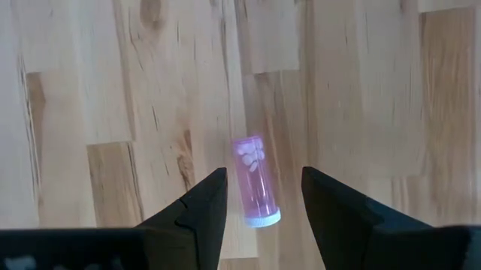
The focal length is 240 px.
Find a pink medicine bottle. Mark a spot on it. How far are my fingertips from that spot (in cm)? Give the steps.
Where the fingertips would meet: pixel (269, 176), depth ≈ 10.9 cm
Pink medicine bottle: pixel (261, 208), depth ≈ 18.1 cm
Ahead = object depth − fingertip depth = 18.1 − 10.9 = 7.2 cm
Right of the fingertips ≈ 0.1 cm
Down from the fingertips ≈ 3.7 cm
Straight-line distance = √(ahead² + right² + down²) = √(7.2² + 0.1² + 3.7²) = 8.1 cm
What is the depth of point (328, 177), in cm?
9.6
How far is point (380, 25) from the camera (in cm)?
17.6
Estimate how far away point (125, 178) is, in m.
0.194
